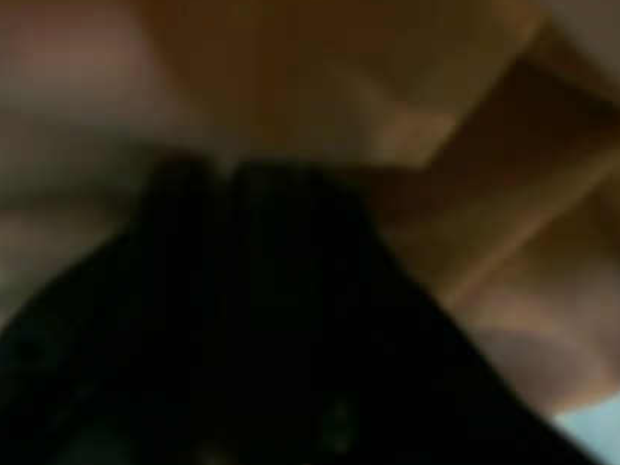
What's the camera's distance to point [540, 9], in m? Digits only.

0.116

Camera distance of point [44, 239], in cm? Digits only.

10.8

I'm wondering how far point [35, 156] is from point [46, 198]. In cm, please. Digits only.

0.6

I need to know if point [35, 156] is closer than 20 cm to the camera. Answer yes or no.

yes

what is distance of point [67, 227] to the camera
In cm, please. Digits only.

10.9

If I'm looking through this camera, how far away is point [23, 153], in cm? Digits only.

10.5

